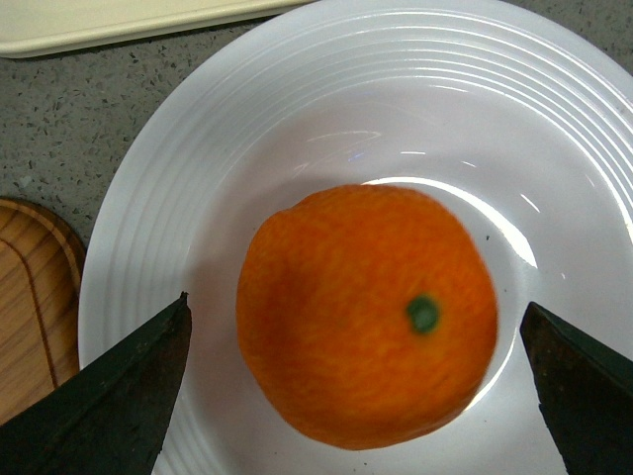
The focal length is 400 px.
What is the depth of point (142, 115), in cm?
15.6
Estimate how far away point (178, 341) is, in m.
0.091
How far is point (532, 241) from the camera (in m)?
0.151
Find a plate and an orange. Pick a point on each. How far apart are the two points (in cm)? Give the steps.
Plate: pixel (296, 129), depth ≈ 13.3 cm
Orange: pixel (365, 315), depth ≈ 8.3 cm
Offset in the image plane ≈ 5.6 cm
Depth offset = 13.3 - 8.3 = 5.0 cm
Straight-line distance = √(offset in the image plane² + depth offset²) = √(5.6² + 5.0²) = 7.5 cm
